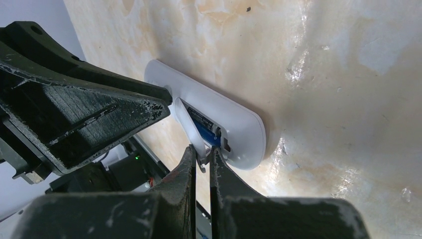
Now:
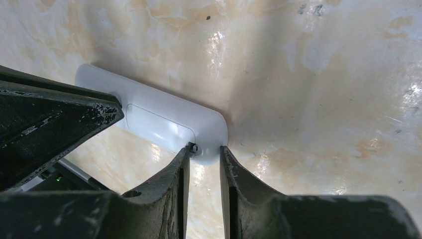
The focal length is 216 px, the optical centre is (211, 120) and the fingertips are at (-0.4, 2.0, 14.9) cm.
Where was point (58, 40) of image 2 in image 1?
[135, 39]
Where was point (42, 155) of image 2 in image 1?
[101, 142]
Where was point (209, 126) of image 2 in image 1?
[244, 128]
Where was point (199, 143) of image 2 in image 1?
[232, 144]
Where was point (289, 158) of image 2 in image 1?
[340, 179]
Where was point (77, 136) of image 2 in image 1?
[128, 129]
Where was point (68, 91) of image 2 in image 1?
[122, 88]
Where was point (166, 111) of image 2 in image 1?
[208, 109]
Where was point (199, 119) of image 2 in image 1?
[235, 119]
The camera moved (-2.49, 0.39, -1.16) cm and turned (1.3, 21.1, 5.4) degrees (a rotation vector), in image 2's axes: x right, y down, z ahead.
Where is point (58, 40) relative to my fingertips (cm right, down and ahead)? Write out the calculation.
Match in image 1: (135, 39)
Lens distortion: small
Corrected for the turn = (135, 39) rotated by (-1.3, -21.1, -5.4) degrees = (18, 39)
Disparity in x = 18 - 58 = -40 px
Pixels from centre = 18 - 211 = -193 px
Depth = (focal length * move right - pixels from centre * move ahead) / disparity = (216 * (-2.49) - (-193) * (-1.16)) / (-40) = (-537.84 - 223.88) / (-40) = -761.72 / (-40) = 19.0 cm
Right of the camera ≈ -13.6 cm
Down from the camera ≈ -7.3 cm
From the fingertips = (right, down, depth) - fingertips = (-13.6, -7.3, 19.0) - (-0.4, 2.0, 14.9) = (-13.2, -9.3, 4.1) cm
Is that point where the fingertips would close? no
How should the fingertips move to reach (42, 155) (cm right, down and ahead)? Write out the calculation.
Match in image 1: (101, 142)
Lens distortion: small
Corrected for the turn = (101, 142) rotated by (-1.3, -21.1, -5.4) degrees = (-26, 173)
Disparity in x = -26 - 42 = -68 px
Pixels from centre = -26 - 211 = -237 px
Depth = (focal length * move right - pixels from centre * move ahead) / disparity = (216 * (-2.49) - (-237) * (-1.16)) / (-68) = (-537.84 - 274.92) / (-68) = -812.76 / (-68) = 12.0 cm
Right of the camera = (x - centre x) * depth / focal length = (42 - 211) * 12.0 / 216 = -9.4 cm
Down from the camera = (y - centre y) * depth / focal length = (155 - 120) * 12.0 / 216 = 1.9 cm
From the fingertips = (right, down, depth) - fingertips = (-9.4, 1.9, 12.0) - (-0.4, 2.0, 14.9) = (-9.0, -0.1, -2.9) cm
Is that point where the fingertips would close? no
